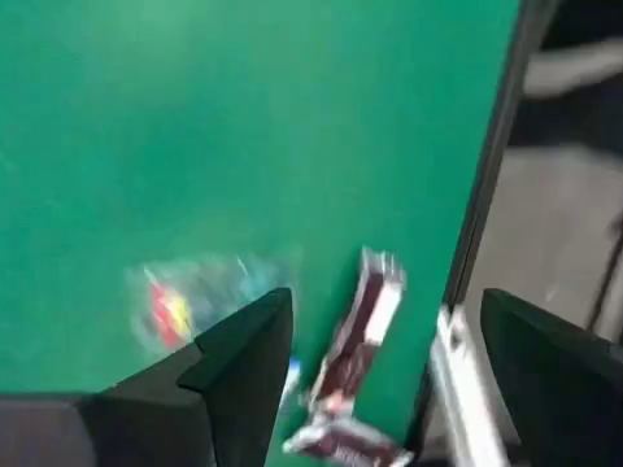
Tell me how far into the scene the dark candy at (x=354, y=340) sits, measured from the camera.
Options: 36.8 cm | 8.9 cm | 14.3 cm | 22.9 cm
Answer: 22.9 cm
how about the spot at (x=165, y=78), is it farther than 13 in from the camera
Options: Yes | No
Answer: No
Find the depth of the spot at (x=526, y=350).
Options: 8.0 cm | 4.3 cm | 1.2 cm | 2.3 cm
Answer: 8.0 cm
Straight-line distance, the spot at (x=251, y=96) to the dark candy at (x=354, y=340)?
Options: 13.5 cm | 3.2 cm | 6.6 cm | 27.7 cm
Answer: 13.5 cm
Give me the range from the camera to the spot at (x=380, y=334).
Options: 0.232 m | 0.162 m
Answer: 0.232 m
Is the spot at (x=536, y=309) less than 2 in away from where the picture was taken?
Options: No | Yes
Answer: No
